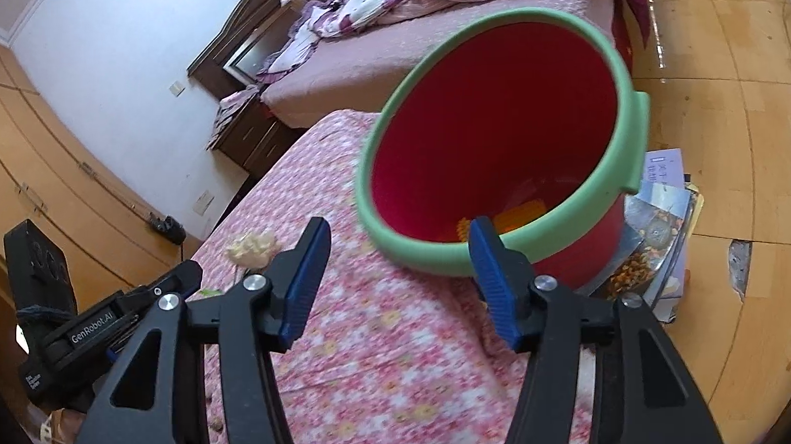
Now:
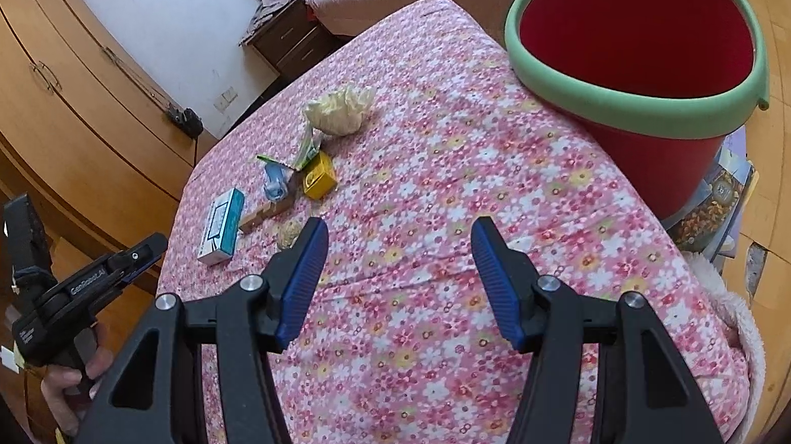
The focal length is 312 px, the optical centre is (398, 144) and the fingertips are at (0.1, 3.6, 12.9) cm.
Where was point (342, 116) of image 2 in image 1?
[250, 258]
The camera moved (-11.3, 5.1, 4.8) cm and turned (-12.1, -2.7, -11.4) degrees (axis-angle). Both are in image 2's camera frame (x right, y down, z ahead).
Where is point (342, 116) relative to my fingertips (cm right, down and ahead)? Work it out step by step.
Same point in image 1: (250, 258)
Lens distortion: too large to triangulate
Estimated depth ~ 27.5 cm
Right of the camera = (x - centre x) * depth / focal length = (342 - 398) * 27.5 / 312 = -4.9 cm
Down from the camera = (y - centre y) * depth / focal length = (116 - 144) * 27.5 / 312 = -2.5 cm
Offset = (right, down, depth) - fingertips = (-4.9, -2.5, 27.5) - (0.1, 3.6, 12.9) = (-5.0, -6.1, 14.6) cm
Would the fingertips close on that exact spot? no
